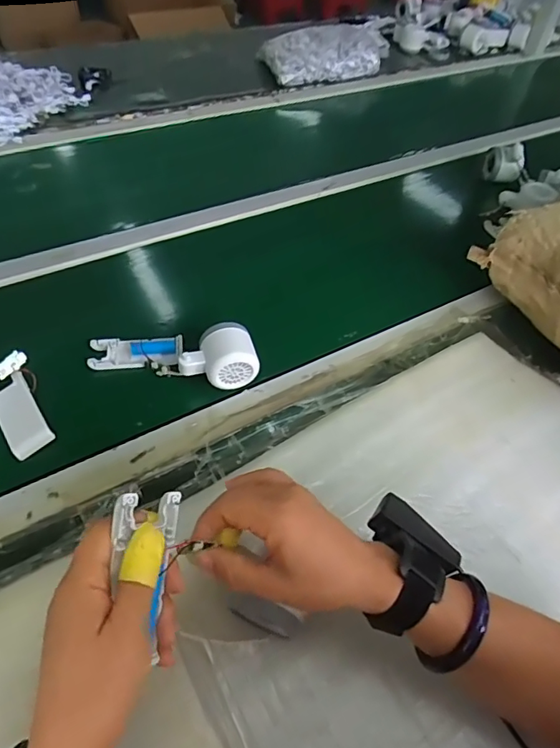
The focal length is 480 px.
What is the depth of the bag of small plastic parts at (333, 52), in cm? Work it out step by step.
Edges: (258, 59), (388, 42)
Real span ≈ 30.9 cm
Span in the image = √((388 - 258)² + (59 - 42)²) = 131 px
Depth = focal length · real span / span in the image = 480 · 30.9 / 131 = 113.2 cm
